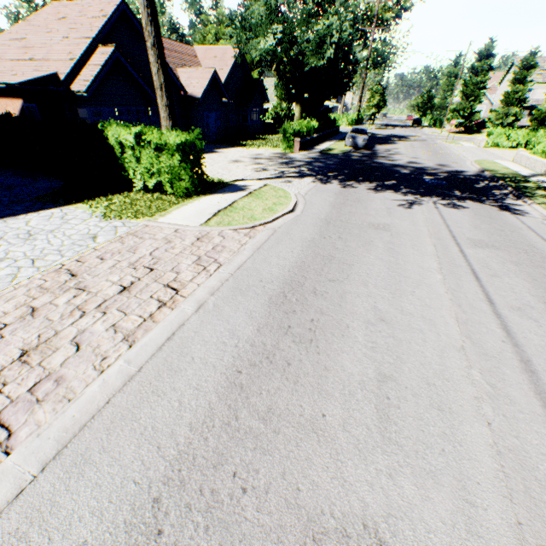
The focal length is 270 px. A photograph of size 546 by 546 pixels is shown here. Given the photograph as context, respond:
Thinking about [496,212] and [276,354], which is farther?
[496,212]

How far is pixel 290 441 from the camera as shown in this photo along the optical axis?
3027 mm

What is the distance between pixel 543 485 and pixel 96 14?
24.4m

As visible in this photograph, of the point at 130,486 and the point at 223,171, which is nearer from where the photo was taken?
the point at 130,486

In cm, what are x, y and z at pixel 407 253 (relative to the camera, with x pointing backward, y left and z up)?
(-710, -349, 50)

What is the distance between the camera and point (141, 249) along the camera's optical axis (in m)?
6.59

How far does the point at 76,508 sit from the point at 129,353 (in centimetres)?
179

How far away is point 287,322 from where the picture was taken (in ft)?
15.3

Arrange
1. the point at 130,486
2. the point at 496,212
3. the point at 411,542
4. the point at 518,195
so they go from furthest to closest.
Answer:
1. the point at 518,195
2. the point at 496,212
3. the point at 130,486
4. the point at 411,542

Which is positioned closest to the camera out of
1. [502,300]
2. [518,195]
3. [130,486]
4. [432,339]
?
[130,486]

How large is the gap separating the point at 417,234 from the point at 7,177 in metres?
16.2

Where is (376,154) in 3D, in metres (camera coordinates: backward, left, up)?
(-22.00, -8.35, 9.52)

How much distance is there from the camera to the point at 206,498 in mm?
2562

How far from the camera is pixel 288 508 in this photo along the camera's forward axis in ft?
8.30

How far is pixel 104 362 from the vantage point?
12.4 feet

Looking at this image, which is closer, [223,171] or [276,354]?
[276,354]

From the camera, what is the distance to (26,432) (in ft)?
9.69

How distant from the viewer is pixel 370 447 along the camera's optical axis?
3012mm

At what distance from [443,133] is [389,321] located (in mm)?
53639

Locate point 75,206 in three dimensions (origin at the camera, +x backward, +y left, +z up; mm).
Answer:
(-9070, 6562, 2225)

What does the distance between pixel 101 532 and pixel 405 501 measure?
275 centimetres

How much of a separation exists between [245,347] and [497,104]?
81.2 meters

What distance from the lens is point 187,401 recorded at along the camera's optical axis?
337cm
